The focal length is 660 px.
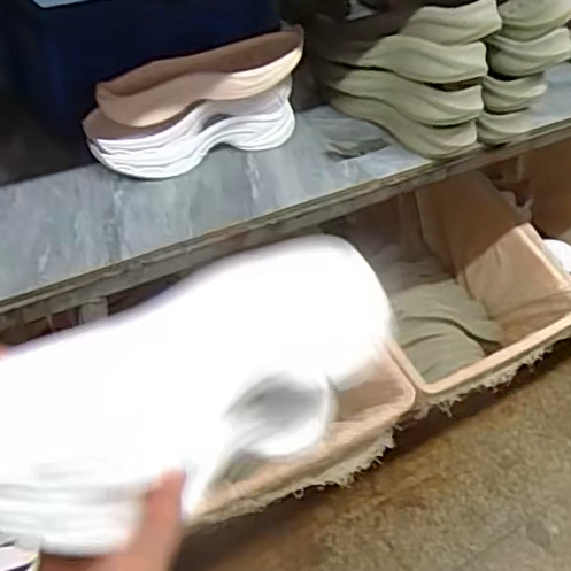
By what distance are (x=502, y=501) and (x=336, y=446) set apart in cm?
73.7

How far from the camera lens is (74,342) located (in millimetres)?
389

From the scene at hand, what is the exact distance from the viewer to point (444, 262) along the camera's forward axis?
171.1 cm

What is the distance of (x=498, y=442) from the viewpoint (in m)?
1.761

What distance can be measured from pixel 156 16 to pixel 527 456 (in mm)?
1454

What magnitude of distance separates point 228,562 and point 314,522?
0.741ft

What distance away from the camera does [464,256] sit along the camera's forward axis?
169.5 cm

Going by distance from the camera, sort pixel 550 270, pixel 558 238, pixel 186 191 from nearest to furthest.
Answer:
pixel 186 191 < pixel 550 270 < pixel 558 238

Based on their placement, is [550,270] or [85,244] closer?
[85,244]

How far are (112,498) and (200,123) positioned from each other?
1.952ft

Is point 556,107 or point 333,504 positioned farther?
point 333,504

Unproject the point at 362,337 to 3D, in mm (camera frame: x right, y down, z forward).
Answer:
(47, 32, 407)

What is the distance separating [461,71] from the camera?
32.51 inches

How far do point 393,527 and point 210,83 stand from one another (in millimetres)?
1161

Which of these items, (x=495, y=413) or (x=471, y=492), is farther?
(x=495, y=413)

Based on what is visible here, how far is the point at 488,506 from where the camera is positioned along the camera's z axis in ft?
5.322

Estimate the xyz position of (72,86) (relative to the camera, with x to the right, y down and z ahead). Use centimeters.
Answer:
(-26.0, -24.3, 80.6)

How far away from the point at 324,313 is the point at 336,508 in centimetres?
128.2

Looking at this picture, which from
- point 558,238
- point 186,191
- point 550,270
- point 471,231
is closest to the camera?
point 186,191

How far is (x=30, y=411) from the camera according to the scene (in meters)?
0.352

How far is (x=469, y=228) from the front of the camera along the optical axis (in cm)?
169.4

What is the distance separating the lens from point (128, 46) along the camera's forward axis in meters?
0.814

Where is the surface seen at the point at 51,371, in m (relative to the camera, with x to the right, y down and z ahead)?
(-0.134, 0.049, 0.373)
